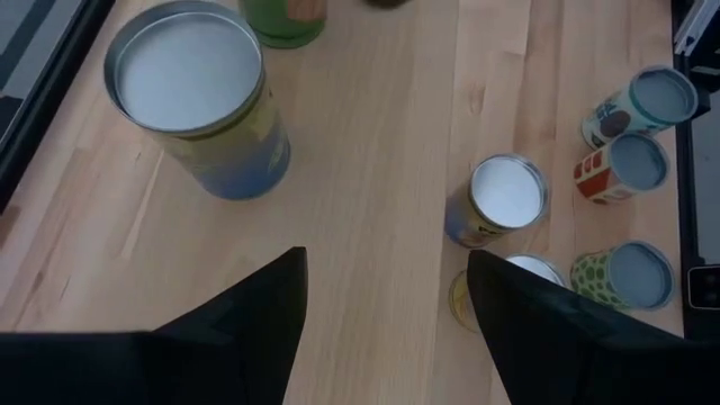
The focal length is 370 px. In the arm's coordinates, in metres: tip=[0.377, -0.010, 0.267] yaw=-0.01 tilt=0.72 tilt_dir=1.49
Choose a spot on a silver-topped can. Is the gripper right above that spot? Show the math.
Silver-topped can: at (654, 105)
Going straight down, the gripper lands at: (368, 309)
Offset right in the picture ~ 0.291 m
Offset up in the picture ~ 0.201 m
Picture right, in the arm's axes = (cos(yaw), sin(yaw)) = (cos(-0.01), sin(-0.01)) = (1.000, -0.010)
Picture up, in the arm's axes = (-sin(yaw), cos(yaw)) = (0.010, 1.000)
Move = offset right * picture right + offset up * picture up = 0.291 * (1.000, -0.010) + 0.201 * (0.010, 1.000) = (0.293, 0.198) m
Goal = tip + move = (0.377, -0.010) + (0.293, 0.198) = (0.670, 0.188) m
Distance to move = sqrt(0.293**2 + 0.198**2) = 0.354 m
Lined up (within 0.02 m)? 0.354 >= 0.02, so no
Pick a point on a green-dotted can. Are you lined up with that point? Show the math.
Green-dotted can: at (621, 276)
Going straight down, the gripper lands at: (368, 309)
Offset right in the picture ~ 0.244 m
Offset up in the picture ~ 0.038 m
Picture right, in the arm's axes = (cos(yaw), sin(yaw)) = (cos(-0.01), sin(-0.01)) = (1.000, -0.010)
Picture up, in the arm's axes = (-sin(yaw), cos(yaw)) = (0.010, 1.000)
Move = offset right * picture right + offset up * picture up = 0.244 * (1.000, -0.010) + 0.038 * (0.010, 1.000) = (0.244, 0.036) m
Goal = tip + move = (0.377, -0.010) + (0.244, 0.036) = (0.621, 0.026) m
Distance to move = sqrt(0.244**2 + 0.036**2) = 0.247 m
Lined up (within 0.02 m)? 0.247 >= 0.02, so no
